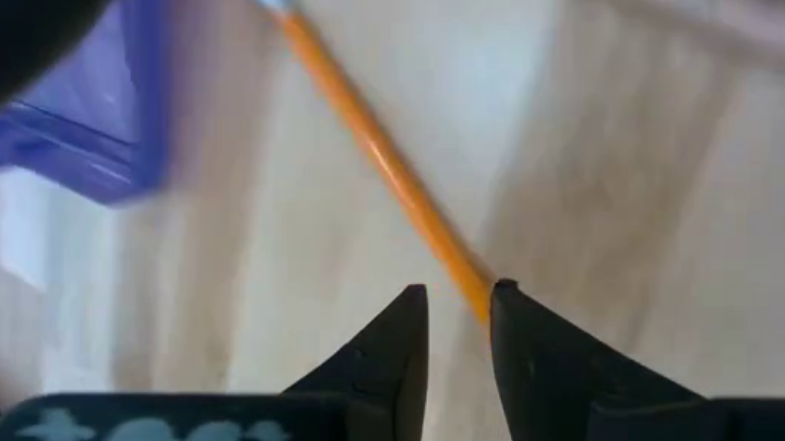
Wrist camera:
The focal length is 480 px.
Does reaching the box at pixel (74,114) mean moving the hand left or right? left
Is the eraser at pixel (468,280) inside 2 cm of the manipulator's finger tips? no
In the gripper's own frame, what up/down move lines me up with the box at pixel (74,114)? 1.1 in up
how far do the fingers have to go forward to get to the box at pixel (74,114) approximately 4.9 in
